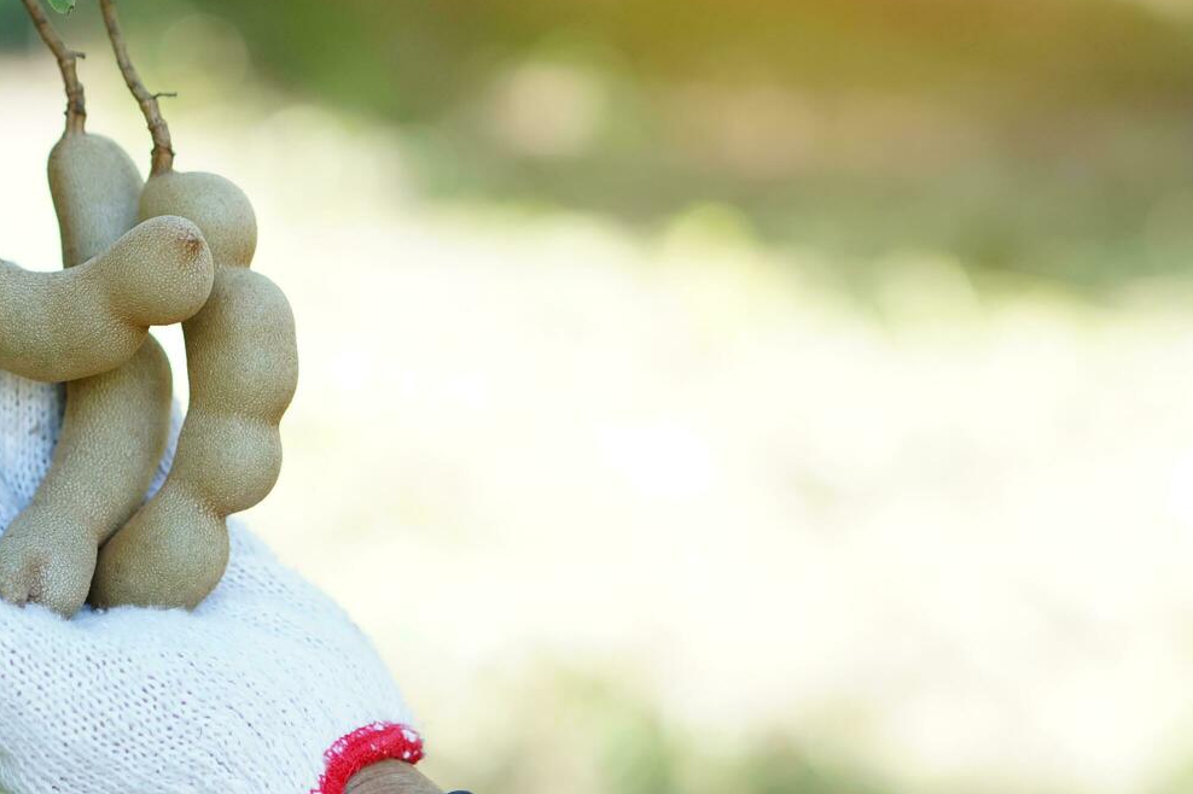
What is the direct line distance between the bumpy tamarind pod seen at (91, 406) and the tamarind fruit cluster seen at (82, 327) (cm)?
Approximately 4.1 cm.
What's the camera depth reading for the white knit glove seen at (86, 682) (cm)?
Approximately 60.7 cm.
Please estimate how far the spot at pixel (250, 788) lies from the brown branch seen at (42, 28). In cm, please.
Approximately 19.8 cm.
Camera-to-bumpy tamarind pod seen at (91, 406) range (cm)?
Approximately 63.8 cm.
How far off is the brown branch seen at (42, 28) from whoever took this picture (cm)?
Approximately 60.6 cm.
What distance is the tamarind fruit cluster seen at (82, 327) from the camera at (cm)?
Approximately 60.2 cm.
